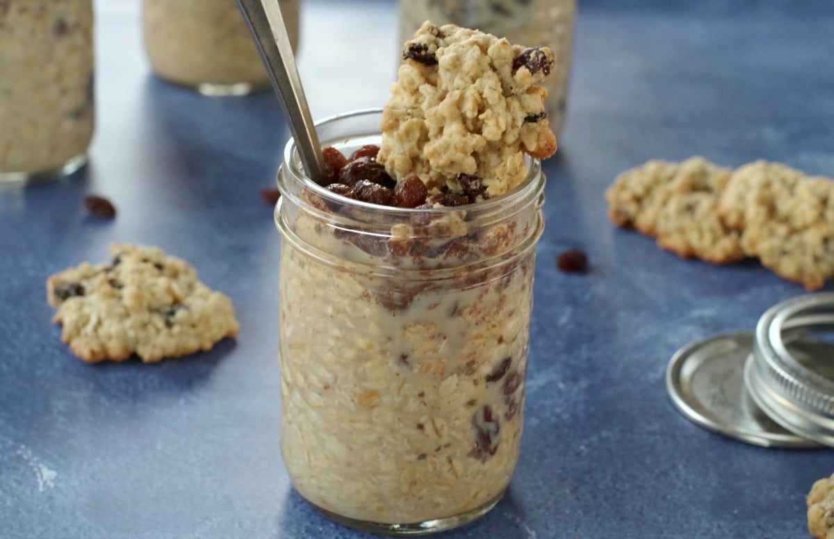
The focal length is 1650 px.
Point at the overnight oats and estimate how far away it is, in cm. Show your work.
Position in the image: (413, 289)
Opposite edges: (375, 527), (454, 28)
Span in pixels = √((454 − 375)² + (527 − 28)²) = 505 px
Real span ≈ 13.6 cm
Distance from the camera = focal length × real span ÷ span in pixels = 1650 × 13.6 ÷ 505 = 44.4 cm
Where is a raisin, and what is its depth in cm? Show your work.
Position in the image: (485, 433)
Opposite edges: (484, 458), (486, 404)
Span in pixels = √((486 − 484)² + (458 − 404)²) = 54 px
Real span ≈ 1.5 cm
Distance from the camera = focal length × real span ÷ span in pixels = 1650 × 1.5 ÷ 54 = 45.8 cm
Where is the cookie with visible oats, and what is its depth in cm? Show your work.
Position in the image: (138, 308)
Opposite edges: (48, 301), (233, 314)
Span in pixels = √((233 − 48)² + (314 − 301)²) = 185 px
Real span ≈ 6.3 cm
Distance from the camera = focal length × real span ÷ span in pixels = 1650 × 6.3 ÷ 185 = 56.2 cm
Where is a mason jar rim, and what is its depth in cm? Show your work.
Position in the image: (393, 211)
Opposite edges: (283, 158), (536, 193)
Span in pixels = √((536 − 283)² + (193 − 158)²) = 255 px
Real span ≈ 6.8 cm
Distance from the camera = focal length × real span ÷ span in pixels = 1650 × 6.8 ÷ 255 = 44.0 cm
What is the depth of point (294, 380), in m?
0.464
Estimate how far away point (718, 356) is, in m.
0.571
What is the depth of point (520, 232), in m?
0.445
